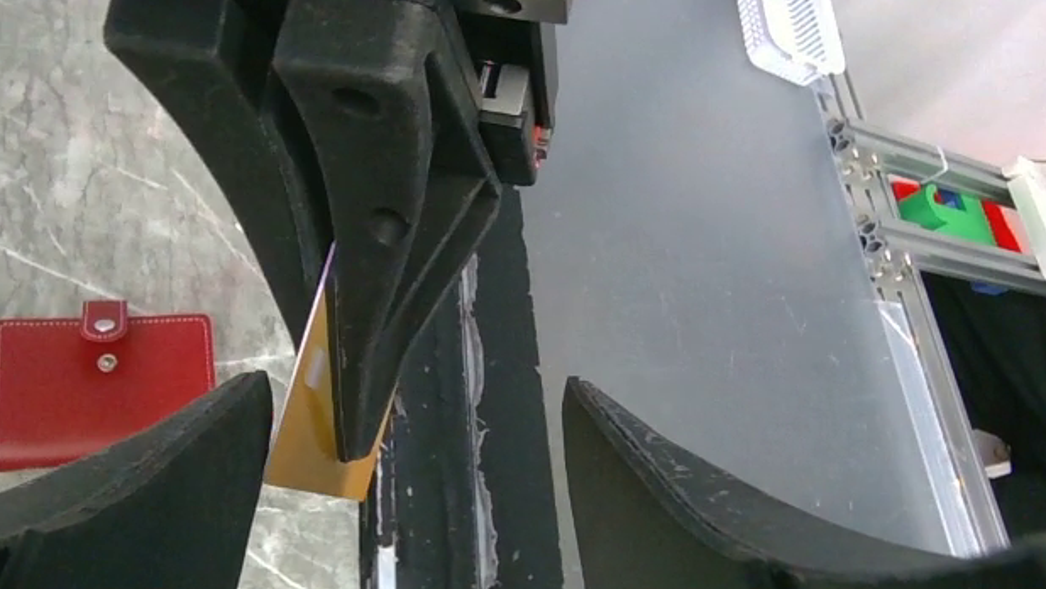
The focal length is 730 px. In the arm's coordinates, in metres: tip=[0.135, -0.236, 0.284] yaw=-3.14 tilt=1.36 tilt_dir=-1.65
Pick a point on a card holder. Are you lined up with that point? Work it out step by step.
Card holder: pixel (100, 371)
Going straight down, the gripper lands at: (364, 438)
Gap right in the image ≈ -0.081 m
Gap up in the image ≈ 0.082 m
Image right, in the arm's axes = (cos(yaw), sin(yaw)) = (cos(-3.14), sin(-3.14)) = (-1.000, -0.002)
Image up, in the arm's axes = (-sin(yaw), cos(yaw)) = (0.002, -1.000)
Move = gap right × image right + gap up × image up = -0.081 × (-1.000, -0.002) + 0.082 × (0.002, -1.000) = (0.081, -0.082) m
Goal = tip + move = (0.135, -0.236) + (0.081, -0.082) = (0.216, -0.318) m
Distance to move = √(0.081² + (-0.082)²) = 0.115 m
Lined up (within 0.02 m)? 0.115 ≥ 0.02, so no
